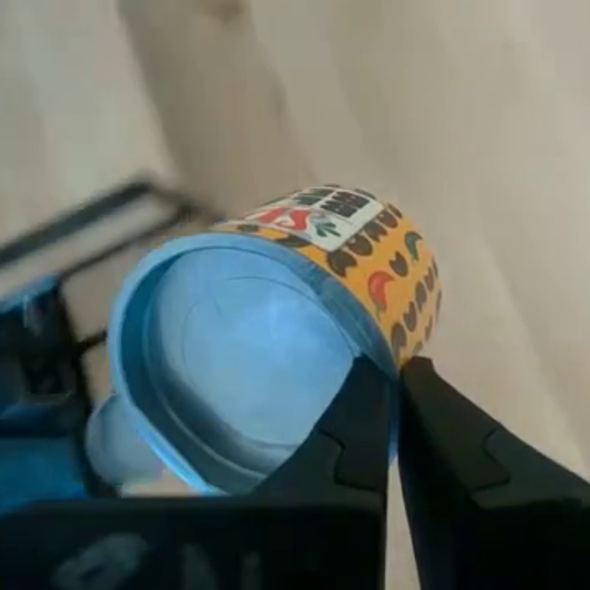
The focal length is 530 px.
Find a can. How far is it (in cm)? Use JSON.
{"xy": [274, 295], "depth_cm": 11.1}
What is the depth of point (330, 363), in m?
0.11
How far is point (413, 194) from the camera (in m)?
0.38
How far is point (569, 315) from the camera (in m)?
0.34
